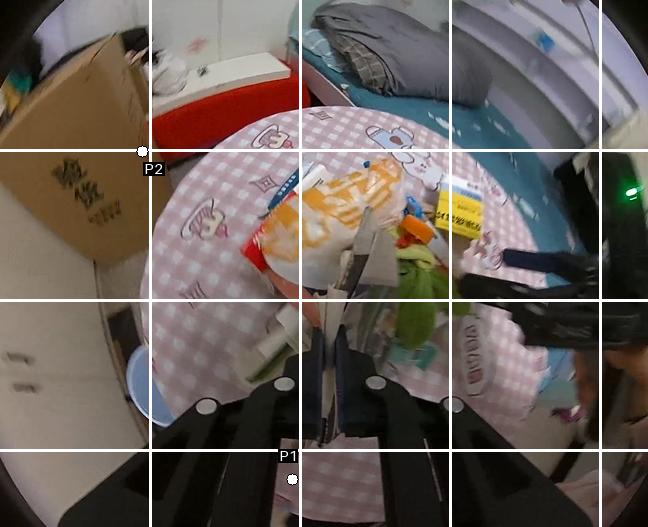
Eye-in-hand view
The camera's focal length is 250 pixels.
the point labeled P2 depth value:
56.6 centimetres
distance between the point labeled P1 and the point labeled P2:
86.4 centimetres
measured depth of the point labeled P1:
16.4 centimetres
